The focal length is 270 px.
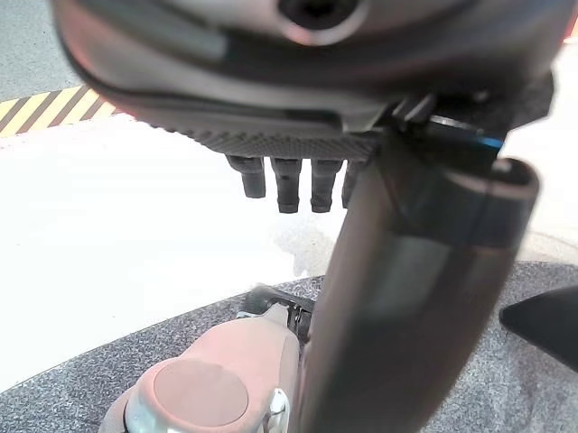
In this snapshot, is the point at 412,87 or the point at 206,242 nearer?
the point at 412,87

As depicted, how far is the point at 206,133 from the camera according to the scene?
0.075 metres

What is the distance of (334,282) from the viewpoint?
7.4 centimetres

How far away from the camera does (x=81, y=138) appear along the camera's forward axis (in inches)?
20.49

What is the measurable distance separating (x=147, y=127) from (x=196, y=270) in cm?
29.7

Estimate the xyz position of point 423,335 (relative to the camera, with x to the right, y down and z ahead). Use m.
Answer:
(0.028, 0.025, 0.064)

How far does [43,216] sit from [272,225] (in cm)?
40.4

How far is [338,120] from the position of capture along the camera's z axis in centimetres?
6.1

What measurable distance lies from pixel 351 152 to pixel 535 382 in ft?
2.245

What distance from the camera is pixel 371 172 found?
0.210 ft

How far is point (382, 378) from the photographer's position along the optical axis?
0.072 m

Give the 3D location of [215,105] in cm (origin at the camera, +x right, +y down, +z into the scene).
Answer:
(-1.9, -2.7, 6.2)

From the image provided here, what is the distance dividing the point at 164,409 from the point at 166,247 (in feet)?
1.285

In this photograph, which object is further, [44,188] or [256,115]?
[44,188]

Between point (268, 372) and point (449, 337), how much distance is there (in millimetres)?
175

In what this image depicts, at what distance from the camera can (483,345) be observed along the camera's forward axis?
1.680 ft

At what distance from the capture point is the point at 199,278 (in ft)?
1.612

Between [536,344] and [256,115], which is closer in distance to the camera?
[256,115]

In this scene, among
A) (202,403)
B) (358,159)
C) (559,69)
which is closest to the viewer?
(358,159)

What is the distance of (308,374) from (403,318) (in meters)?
0.045

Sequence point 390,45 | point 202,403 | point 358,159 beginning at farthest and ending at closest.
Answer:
point 202,403
point 358,159
point 390,45

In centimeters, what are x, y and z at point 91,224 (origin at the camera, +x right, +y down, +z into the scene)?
(-37.6, -0.6, 49.3)

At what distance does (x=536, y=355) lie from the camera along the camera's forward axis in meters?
0.521
